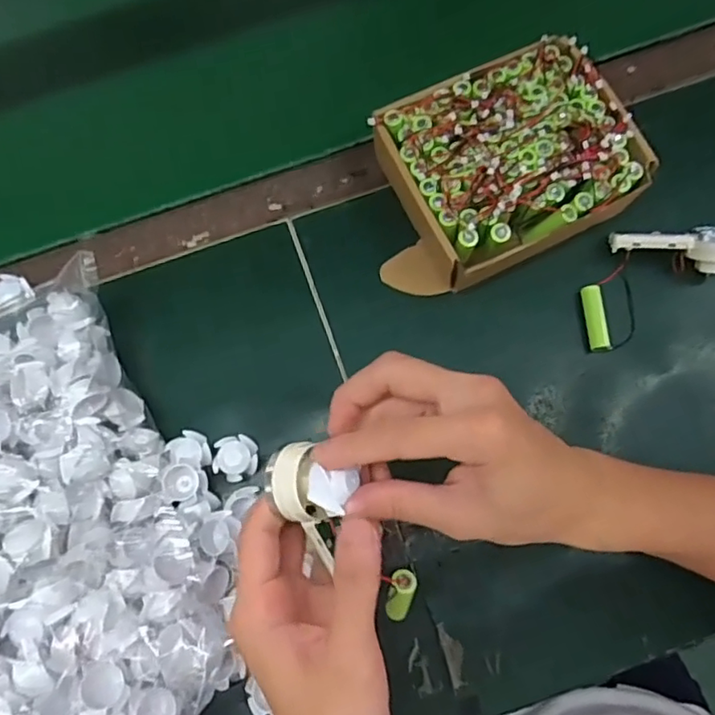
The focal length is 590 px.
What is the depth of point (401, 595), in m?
0.356
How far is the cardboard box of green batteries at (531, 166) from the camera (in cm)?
46.0
